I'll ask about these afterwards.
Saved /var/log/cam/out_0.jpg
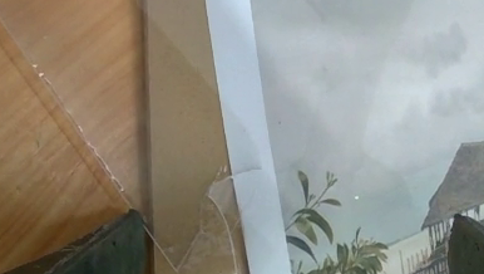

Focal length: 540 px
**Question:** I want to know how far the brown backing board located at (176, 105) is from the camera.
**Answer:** Around 6.5 inches

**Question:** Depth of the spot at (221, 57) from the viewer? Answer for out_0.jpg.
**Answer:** Around 6.8 inches

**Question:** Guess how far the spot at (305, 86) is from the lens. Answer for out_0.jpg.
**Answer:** Around 7.5 inches

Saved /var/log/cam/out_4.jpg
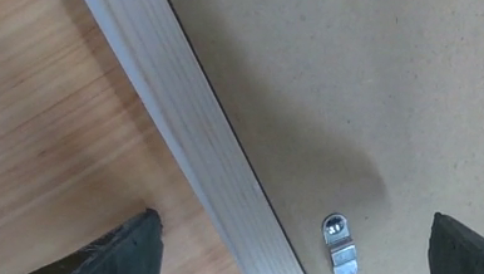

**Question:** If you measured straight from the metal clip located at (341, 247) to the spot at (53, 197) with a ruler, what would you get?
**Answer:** Around 3.4 inches

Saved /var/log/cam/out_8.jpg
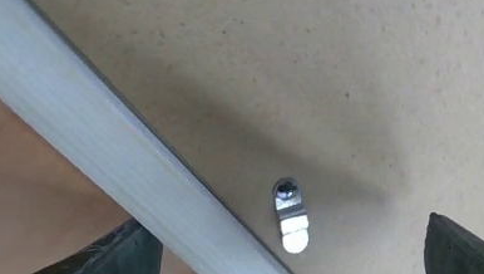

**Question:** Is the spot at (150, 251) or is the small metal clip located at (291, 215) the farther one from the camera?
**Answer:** The small metal clip located at (291, 215)

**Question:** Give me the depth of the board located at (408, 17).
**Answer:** Around 5.6 inches

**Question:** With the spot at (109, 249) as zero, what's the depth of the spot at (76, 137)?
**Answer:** Around 0.9 inches

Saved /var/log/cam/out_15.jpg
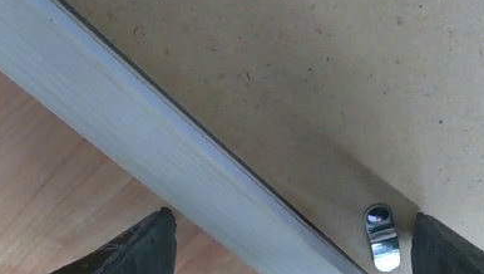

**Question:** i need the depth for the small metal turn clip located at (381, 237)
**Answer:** Around 6.0 inches

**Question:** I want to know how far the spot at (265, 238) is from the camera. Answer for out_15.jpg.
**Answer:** Around 5.8 inches

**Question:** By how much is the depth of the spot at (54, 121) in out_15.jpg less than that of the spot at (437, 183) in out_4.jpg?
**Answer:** 1.3 inches

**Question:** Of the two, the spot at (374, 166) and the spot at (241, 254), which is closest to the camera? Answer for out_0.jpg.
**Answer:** The spot at (241, 254)

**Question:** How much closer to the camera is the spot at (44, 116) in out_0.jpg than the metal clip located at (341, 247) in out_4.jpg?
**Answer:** 1.0 inches

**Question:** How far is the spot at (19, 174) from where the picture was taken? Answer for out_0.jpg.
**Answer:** Around 5.6 inches

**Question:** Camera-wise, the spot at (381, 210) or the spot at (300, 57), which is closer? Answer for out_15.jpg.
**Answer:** The spot at (300, 57)

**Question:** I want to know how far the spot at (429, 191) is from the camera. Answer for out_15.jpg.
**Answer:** Around 5.8 inches

